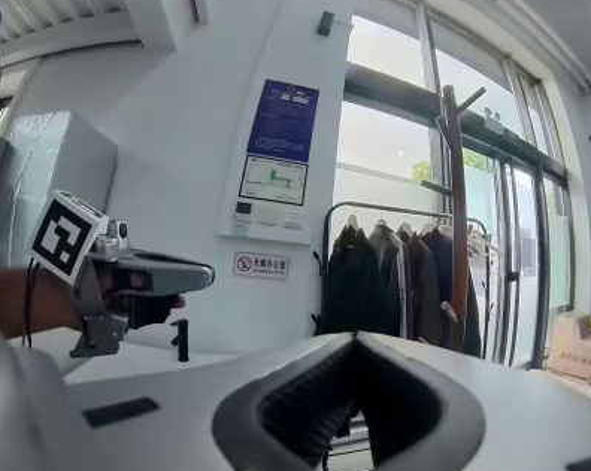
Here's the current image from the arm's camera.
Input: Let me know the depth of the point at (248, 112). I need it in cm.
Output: Roughly 106.9 cm.
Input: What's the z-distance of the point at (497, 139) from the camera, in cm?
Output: It's 152.6 cm away.
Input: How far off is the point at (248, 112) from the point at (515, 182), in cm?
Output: Roughly 245.6 cm in a straight line.
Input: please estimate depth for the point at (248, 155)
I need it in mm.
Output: The camera is 1052 mm from the point at (248, 155).
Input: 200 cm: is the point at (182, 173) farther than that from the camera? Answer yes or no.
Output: no
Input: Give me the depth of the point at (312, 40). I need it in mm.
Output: Maybe 1140 mm.
